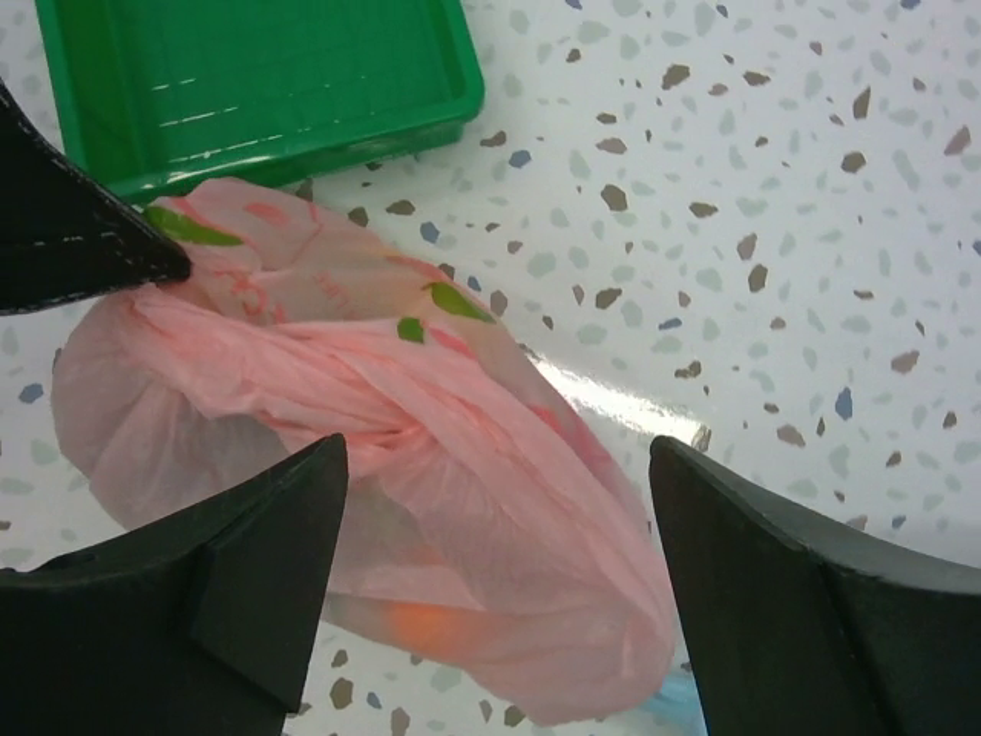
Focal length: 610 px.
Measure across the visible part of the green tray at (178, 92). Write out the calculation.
Actual size ~ 24.8 cm
Opposite edges: (57, 101), (482, 101)
Size in pixels = 482 - 57 = 425 px
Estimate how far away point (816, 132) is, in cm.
42.6
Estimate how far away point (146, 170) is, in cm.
40.4
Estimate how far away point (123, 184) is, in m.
0.344
